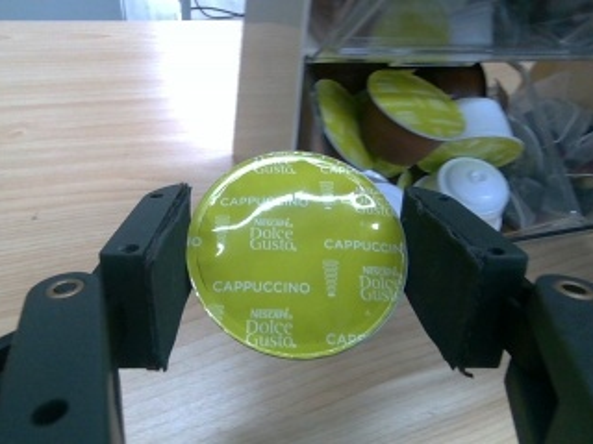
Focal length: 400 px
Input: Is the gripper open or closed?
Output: Partly open, holding something
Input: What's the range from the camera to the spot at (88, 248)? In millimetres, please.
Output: 230 mm
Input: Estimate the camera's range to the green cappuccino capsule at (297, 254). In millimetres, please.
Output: 86 mm
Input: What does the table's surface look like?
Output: It has a light wood-grain pattern.
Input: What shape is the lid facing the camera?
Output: Round
